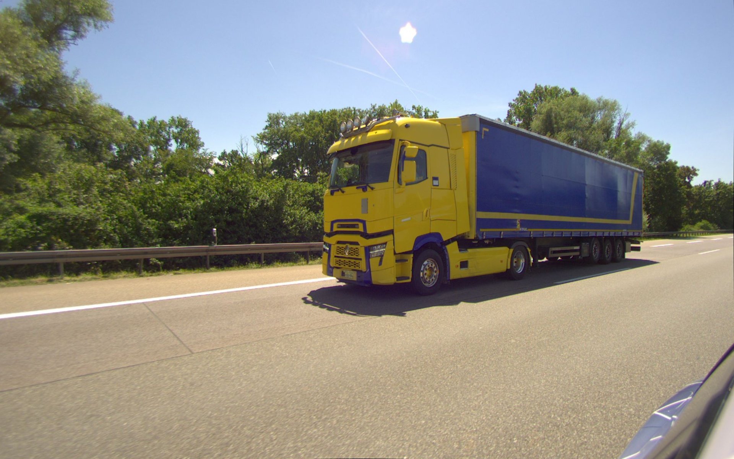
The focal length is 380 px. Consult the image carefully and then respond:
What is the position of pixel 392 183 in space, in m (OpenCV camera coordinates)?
(0.62, -0.84, 7.89)

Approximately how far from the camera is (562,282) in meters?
9.93

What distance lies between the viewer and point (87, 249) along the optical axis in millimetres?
10688

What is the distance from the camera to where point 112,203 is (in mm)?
13358

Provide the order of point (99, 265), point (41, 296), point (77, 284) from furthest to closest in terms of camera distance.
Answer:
point (99, 265)
point (77, 284)
point (41, 296)

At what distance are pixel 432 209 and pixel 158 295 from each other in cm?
617

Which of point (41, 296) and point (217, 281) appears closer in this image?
point (41, 296)

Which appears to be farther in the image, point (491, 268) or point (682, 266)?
point (682, 266)

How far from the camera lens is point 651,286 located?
30.2 ft

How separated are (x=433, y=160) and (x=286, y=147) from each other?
58725 mm

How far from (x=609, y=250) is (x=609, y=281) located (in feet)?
19.3

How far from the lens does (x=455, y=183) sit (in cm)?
880

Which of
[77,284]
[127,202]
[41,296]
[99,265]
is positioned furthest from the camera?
[127,202]

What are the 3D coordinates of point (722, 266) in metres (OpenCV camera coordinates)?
(13.17, 1.46, 13.86)

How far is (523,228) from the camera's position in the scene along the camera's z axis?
10.6 meters

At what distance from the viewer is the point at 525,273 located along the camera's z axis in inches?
424

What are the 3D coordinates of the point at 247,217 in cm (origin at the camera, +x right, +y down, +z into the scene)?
(-466, -30, 1536)

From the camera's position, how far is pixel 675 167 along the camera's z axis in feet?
157

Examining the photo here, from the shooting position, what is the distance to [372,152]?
28.6ft

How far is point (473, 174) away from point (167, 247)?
9424mm

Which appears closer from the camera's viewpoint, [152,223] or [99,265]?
[99,265]

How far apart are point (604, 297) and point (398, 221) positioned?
4545 millimetres

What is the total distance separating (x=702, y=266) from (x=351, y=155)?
13864 mm
